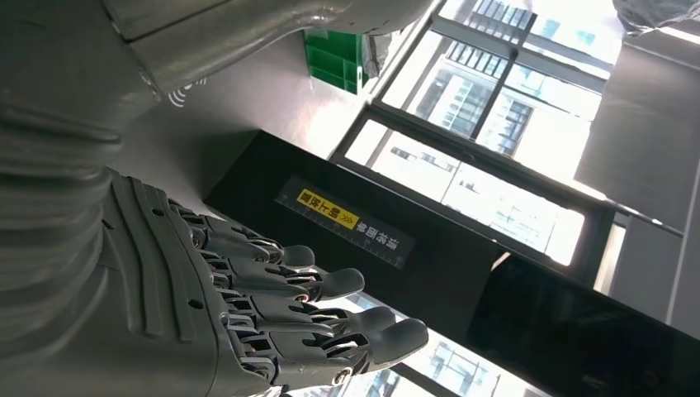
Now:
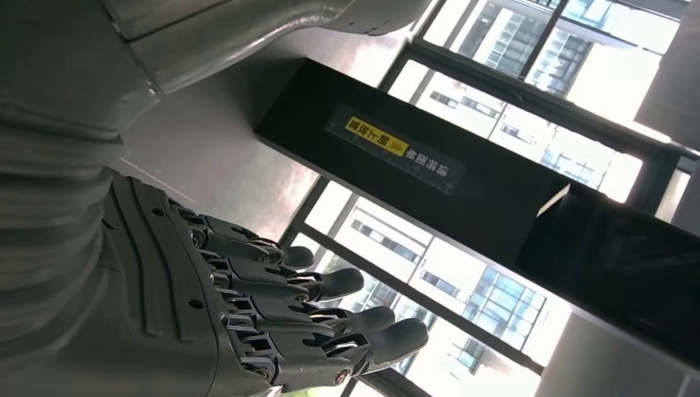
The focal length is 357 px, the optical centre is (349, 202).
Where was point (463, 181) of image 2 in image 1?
[412, 254]
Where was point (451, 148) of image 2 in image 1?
[400, 221]
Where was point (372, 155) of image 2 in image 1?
[323, 228]
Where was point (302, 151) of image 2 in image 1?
[252, 222]
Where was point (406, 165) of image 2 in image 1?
[357, 237]
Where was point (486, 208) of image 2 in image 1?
[435, 281]
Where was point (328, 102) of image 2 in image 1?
[281, 174]
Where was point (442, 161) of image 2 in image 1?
[391, 234]
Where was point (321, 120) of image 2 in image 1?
[273, 191]
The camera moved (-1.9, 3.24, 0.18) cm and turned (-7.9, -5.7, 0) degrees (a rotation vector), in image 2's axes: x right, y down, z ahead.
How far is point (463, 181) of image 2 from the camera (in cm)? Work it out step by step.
Match in image 1: (412, 254)
Lens distortion: small
Without the rotation = (412, 254) rotated by (7.9, 5.7, 0) degrees = (449, 205)
Parallax in y = 205 - 181 = 24 px
Pixels from centre = 205 - 202 = 3 px
Depth = (focal length * move down - pixels from centre * move ahead) / parallax = (357 * 3.24 - 3 * 0.18) / 24 = (1156.68 - 0.54) / 24 = 1156.14 / 24 = 48.2 cm
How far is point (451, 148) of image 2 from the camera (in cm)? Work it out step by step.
Match in image 1: (400, 221)
Lens distortion: small
Without the rotation = (400, 221) rotated by (7.9, 5.7, 0) degrees = (437, 172)
Parallax in y = 172 - 148 = 24 px
Pixels from centre = 172 - 202 = -30 px
Depth = (focal length * move down - pixels from centre * move ahead) / parallax = (357 * 3.24 - (-30) * 0.18) / 24 = (1156.68 - (-5.4)) / 24 = 1162.08 / 24 = 48.4 cm
